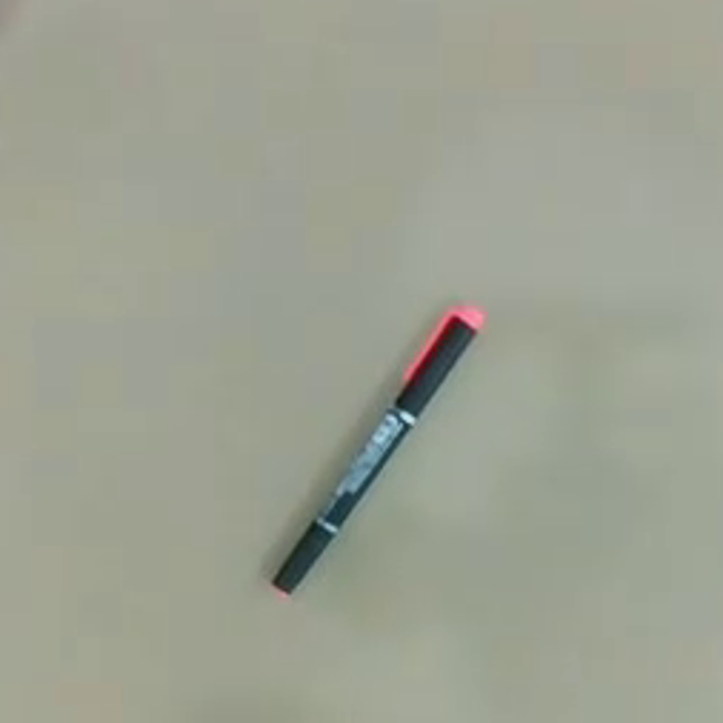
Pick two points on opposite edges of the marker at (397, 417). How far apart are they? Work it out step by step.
True size ≈ 13.3 cm
Endpoints: (281, 592), (471, 307)
Size in pixels = √((471 - 281)² + (592 - 307)²) = 343 px
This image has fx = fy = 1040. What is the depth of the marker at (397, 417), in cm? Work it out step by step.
Distance from the camera = focal length × true size / size in pixels = 1040 × 13.3 / 343 = 40.3 cm
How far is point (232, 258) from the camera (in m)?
0.39
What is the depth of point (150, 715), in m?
0.42
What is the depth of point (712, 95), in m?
0.39
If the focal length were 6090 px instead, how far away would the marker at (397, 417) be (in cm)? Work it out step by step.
Distance from the camera = focal length × true size / size in pixels = 6090 × 13.3 / 343 = 236.1 cm
